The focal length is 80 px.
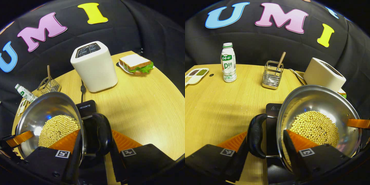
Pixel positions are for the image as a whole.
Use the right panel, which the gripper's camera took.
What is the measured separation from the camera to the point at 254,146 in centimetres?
8.5

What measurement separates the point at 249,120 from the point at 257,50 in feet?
1.632

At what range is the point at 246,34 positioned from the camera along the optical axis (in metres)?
0.376

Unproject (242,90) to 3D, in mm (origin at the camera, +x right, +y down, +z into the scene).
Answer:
(-143, -12, 315)

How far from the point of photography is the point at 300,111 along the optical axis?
21.7 centimetres

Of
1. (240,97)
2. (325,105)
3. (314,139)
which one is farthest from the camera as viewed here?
(240,97)

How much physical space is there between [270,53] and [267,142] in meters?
0.573

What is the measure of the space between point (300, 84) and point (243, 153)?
44.8 centimetres

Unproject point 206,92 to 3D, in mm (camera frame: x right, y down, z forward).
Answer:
(-297, -3, 250)

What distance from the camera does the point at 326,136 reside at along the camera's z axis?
0.174 meters

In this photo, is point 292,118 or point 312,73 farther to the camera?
point 312,73

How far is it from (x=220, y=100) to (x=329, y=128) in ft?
1.254

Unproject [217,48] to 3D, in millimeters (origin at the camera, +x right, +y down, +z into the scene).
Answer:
(-391, -353, 370)

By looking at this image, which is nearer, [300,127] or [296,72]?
[300,127]

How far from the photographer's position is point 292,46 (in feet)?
1.694

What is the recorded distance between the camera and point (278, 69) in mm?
360

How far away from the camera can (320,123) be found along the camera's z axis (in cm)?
20.5

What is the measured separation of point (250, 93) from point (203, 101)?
0.651ft

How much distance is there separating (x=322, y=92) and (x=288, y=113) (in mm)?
124

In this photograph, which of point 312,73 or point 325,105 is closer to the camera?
point 325,105

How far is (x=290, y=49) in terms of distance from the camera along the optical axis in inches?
20.72

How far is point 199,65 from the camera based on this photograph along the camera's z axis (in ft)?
1.257

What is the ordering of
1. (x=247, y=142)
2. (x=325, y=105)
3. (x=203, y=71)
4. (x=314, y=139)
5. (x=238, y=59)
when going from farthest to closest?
(x=238, y=59), (x=203, y=71), (x=325, y=105), (x=314, y=139), (x=247, y=142)
